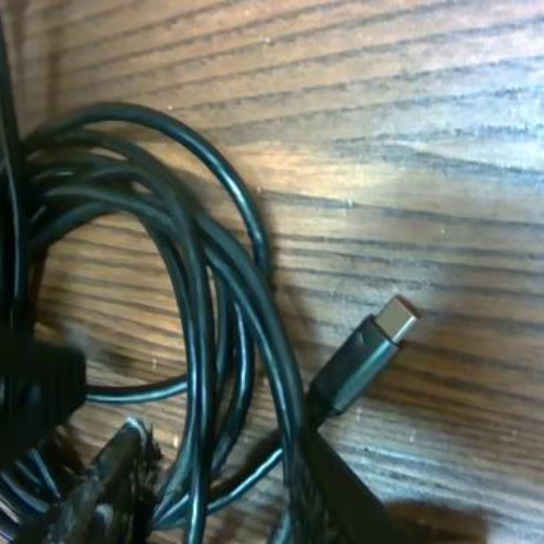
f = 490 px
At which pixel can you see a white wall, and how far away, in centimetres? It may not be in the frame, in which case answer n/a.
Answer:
n/a
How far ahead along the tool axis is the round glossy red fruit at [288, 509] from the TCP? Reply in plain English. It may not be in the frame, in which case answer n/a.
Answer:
n/a
Can you see the coil?
Answer:
yes
